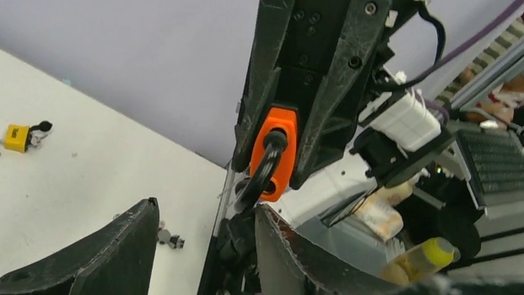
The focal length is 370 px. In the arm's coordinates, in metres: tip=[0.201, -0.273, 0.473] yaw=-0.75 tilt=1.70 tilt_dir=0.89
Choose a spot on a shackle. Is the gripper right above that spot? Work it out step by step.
Shackle: pixel (265, 166)
Where the gripper would land: below the image
Offset right in the image: about 0.014 m
Offset up in the image: about 0.008 m
Image right, in the arm's axes = (cos(yaw), sin(yaw)) = (cos(-0.75), sin(-0.75)) = (0.732, -0.682)
Image up, in the arm's axes = (-sin(yaw), cos(yaw)) = (0.682, 0.732)
Move = offset right * image right + offset up * image up = 0.014 * (0.732, -0.682) + 0.008 * (0.682, 0.732) = (0.016, -0.004) m
New position = tip + move = (0.201, -0.273) + (0.016, -0.004) = (0.217, -0.277) m
Length of the move = sqrt(0.016^2 + (-0.004)^2) = 0.016 m
Lined up (within 0.02 m)? 0.016 < 0.02, so yes
